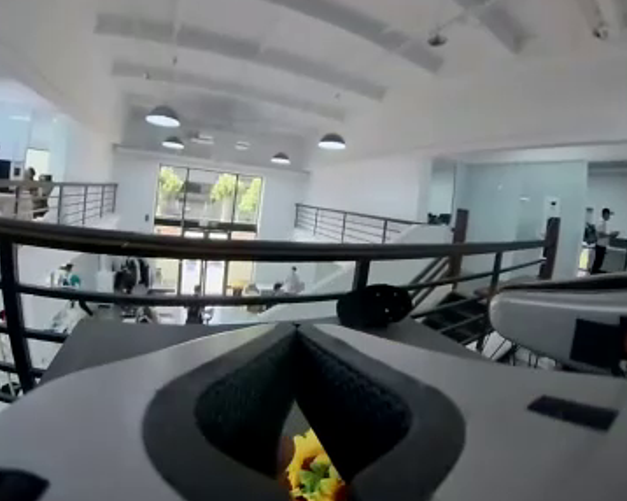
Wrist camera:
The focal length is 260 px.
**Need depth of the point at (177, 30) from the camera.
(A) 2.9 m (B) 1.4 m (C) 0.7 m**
A

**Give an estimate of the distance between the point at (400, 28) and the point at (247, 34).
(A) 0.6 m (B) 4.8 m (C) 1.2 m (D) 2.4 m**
D

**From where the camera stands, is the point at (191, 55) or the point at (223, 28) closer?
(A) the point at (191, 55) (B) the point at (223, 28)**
B

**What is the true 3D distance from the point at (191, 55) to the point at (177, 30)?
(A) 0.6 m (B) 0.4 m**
A

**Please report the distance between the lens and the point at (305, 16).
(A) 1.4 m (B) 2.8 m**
B

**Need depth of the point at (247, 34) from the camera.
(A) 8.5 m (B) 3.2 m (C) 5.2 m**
B

